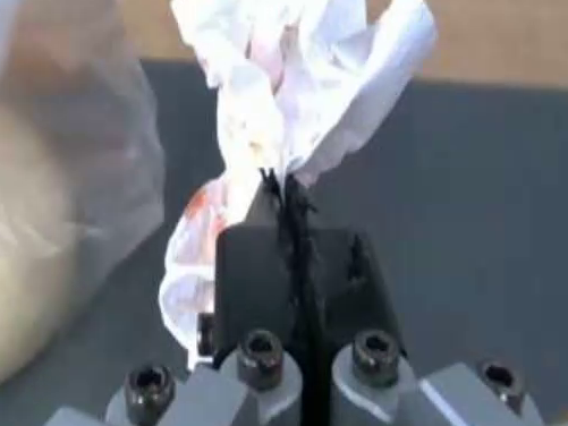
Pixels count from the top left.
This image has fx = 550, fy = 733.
Give me the depth of the crumpled white tissue located at (295, 49).
(A) 14.5 cm
(B) 8.9 cm

A

Find the distance between pixel (132, 214) and the camera.
(A) 30.8 cm
(B) 17.4 cm
(C) 9.8 cm
(D) 5.5 cm

B

What depth does the camera see pixel (410, 407) at?
(A) 8.5 cm
(B) 15.9 cm

A

What's farther from the viewpoint: pixel (435, 298) or pixel (560, 42)?
(A) pixel (435, 298)
(B) pixel (560, 42)

B

How far do you reckon pixel (313, 57) is from the crumpled white tissue located at (295, 49)?

0.5 cm

